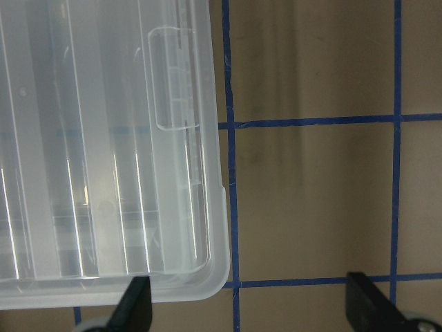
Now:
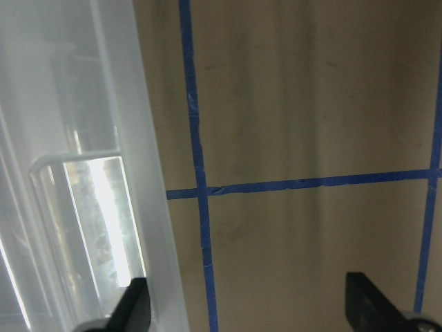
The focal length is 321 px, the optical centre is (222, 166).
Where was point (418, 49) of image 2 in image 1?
[378, 30]
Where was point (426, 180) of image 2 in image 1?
[392, 123]
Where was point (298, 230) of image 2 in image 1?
[299, 158]
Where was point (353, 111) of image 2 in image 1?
[336, 70]
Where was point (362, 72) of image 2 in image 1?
[341, 44]
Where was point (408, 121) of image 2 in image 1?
[375, 79]
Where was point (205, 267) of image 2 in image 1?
[230, 185]
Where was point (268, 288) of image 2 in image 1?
[276, 205]
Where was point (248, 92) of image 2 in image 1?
[265, 55]
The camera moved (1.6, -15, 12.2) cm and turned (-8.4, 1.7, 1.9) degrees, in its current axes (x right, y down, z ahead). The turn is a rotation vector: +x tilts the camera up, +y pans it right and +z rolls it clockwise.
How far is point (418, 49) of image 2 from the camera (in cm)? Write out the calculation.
Same point in image 1: (378, 30)
Lens distortion: small
Without the rotation = (378, 30) rotated by (8.4, -1.7, -1.9) degrees = (372, -33)
Shift in y = -33 - 49 = -82 px
Pixels from centre = -33 - 166 = -199 px
Depth = (focal length * move down - pixels from centre * move ahead) / shift = (321 * (-15) - (-199) * 12.2) / (-82) = (-4815 - (-2427.8)) / (-82) = -2387.2 / (-82) = 29.1 cm
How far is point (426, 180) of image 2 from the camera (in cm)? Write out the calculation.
Same point in image 1: (392, 123)
Lens distortion: small
Without the rotation = (392, 123) rotated by (8.4, -1.7, -1.9) degrees = (383, 69)
Shift in y = 69 - 180 = -111 px
Pixels from centre = 69 - 166 = -97 px
Depth = (focal length * move down - pixels from centre * move ahead) / shift = (321 * (-15) - (-97) * 12.2) / (-111) = (-4815 - (-1183.4)) / (-111) = -3631.6 / (-111) = 32.7 cm
